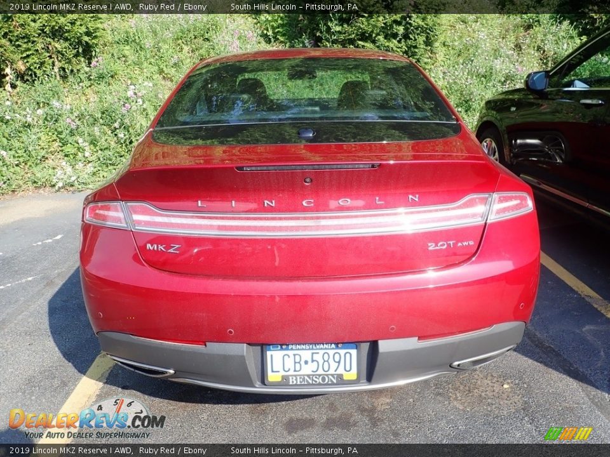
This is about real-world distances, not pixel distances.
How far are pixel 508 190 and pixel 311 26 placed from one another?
878cm

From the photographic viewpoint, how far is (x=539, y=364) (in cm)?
283

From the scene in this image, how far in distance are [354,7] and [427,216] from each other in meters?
7.97

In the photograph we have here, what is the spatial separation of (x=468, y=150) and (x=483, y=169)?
0.50 feet

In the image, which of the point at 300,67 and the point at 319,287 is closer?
the point at 319,287

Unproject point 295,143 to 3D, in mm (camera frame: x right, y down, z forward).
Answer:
(-41, -354, 2252)

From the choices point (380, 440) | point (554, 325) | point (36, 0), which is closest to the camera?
point (380, 440)

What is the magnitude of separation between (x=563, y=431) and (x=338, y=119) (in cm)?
172

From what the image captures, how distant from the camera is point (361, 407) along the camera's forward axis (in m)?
2.53

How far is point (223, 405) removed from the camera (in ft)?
8.40

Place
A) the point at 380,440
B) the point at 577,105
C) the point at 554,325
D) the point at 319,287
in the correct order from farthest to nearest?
1. the point at 577,105
2. the point at 554,325
3. the point at 380,440
4. the point at 319,287

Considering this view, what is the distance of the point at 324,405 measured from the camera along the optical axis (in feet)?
8.34

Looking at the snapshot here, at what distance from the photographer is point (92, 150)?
7.05 meters

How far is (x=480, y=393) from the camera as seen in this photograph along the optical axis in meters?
2.62

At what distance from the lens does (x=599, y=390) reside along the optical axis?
2.60 metres

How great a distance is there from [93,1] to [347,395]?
831 cm

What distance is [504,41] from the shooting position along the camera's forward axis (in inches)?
445

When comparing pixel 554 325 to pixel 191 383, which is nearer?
pixel 191 383

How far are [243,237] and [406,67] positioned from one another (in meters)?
1.96

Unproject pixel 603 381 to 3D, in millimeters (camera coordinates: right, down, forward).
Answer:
(1468, 754, 2672)

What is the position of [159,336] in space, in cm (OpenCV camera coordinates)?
(-55, 41, 204)

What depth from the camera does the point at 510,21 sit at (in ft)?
40.0
